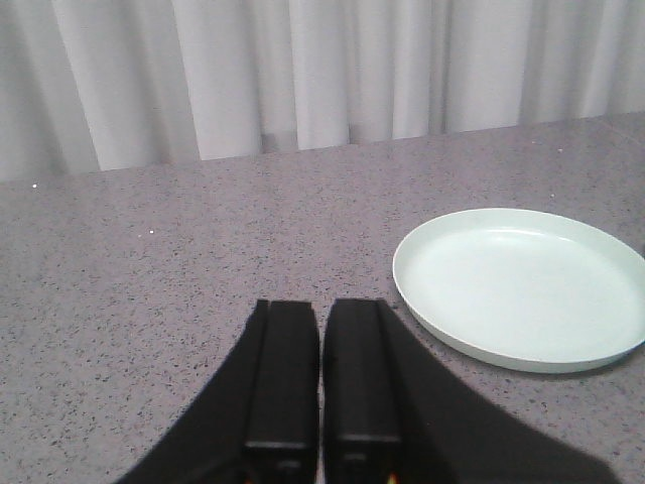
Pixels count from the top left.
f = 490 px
Need depth of pixel (77, 380) from the camera.
roughly 33.3 centimetres

Where along the depth axis is pixel (121, 449), counting from the camera?
roughly 28.5 centimetres

Estimate the camera's range to pixel (206, 325).
roughly 37.1 centimetres

What's the depth of pixel (289, 138) in this frame?
roughly 70.0 centimetres

I need the actual distance from pixel (121, 449) to pixel (289, 138), not the on-screen one.
roughly 48.7 centimetres

